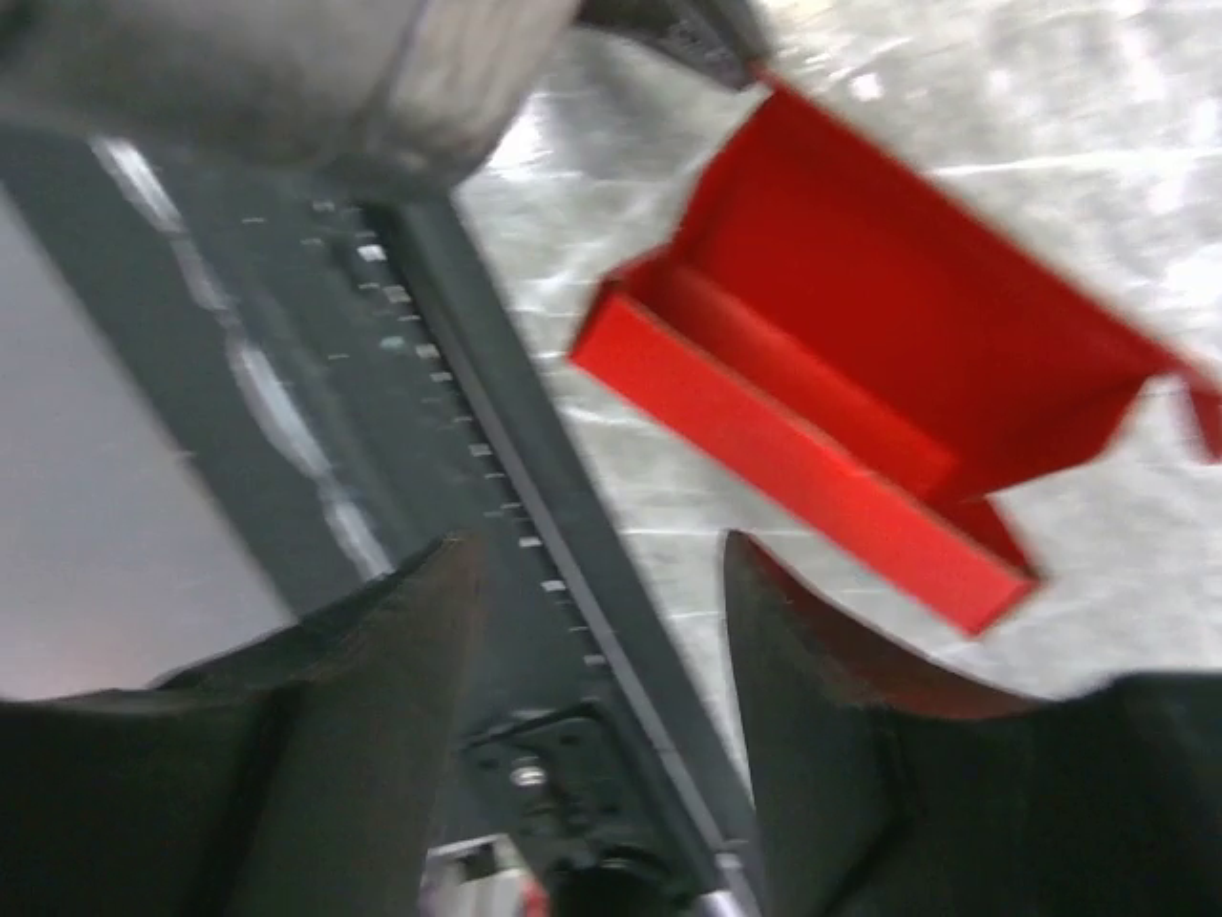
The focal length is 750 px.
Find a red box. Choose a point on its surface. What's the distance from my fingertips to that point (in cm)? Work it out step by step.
Where the fingertips would meet: at (598, 547), depth: about 14.9 cm
Red box: at (833, 329), depth: about 22.9 cm
Forward = object depth - fingertip depth = 22.9 - 14.9 = 8.0 cm
Right of the fingertips: about 6.9 cm
Down from the fingertips: about -5.6 cm
Total distance = sqrt(forward^2 + right^2 + down^2) = sqrt(8.0^2 + 6.9^2 + (-5.6)^2) = 12.0 cm
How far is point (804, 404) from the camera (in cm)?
24.4
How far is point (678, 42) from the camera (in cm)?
13.5
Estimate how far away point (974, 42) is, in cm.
22.1
